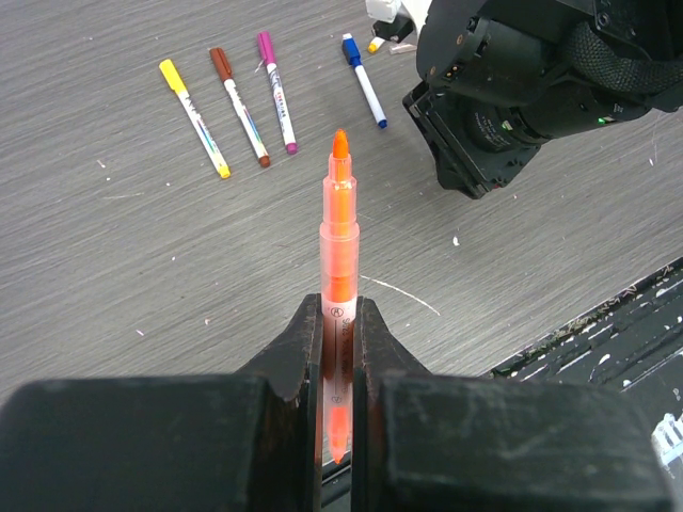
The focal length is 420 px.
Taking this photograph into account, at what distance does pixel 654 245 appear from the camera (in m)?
0.410

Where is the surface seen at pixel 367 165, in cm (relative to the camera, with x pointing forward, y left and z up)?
(41.0, -2.5, 9.0)

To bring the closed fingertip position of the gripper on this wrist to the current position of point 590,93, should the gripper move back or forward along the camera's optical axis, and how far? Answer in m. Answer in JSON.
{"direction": "forward", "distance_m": 0.047}

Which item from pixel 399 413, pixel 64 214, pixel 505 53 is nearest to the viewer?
pixel 399 413

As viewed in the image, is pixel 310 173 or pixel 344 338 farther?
pixel 310 173

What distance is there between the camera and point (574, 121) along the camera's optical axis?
220 millimetres

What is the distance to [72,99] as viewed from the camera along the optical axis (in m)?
0.405

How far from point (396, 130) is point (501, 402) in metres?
0.416

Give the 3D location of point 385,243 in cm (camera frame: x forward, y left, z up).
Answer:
(39.1, -4.1, 1.4)

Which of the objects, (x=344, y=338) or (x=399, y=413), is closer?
(x=399, y=413)

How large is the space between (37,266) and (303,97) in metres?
0.291

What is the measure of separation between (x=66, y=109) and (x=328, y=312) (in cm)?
42.0

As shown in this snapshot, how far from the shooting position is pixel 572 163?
16.79 inches

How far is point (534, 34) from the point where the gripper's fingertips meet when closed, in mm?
147

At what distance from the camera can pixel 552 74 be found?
0.633 feet

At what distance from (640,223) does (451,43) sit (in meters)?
0.345

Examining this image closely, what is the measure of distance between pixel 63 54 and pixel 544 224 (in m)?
0.510

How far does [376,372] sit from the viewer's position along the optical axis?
8.2cm

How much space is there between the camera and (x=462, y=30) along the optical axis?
0.588ft

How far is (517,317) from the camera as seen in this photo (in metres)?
0.382

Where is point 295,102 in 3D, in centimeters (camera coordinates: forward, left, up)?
(42.2, 4.8, 15.7)

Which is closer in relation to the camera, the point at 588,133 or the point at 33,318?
the point at 33,318

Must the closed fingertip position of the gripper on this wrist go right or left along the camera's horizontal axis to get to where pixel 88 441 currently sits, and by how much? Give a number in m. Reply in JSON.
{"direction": "left", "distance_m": 0.017}

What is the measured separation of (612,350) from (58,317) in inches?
19.40

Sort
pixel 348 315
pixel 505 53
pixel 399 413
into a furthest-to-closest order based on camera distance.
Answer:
pixel 505 53, pixel 348 315, pixel 399 413

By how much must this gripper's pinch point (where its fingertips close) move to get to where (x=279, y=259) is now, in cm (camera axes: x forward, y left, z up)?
(23.1, 5.5, 1.6)

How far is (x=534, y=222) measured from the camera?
407 millimetres
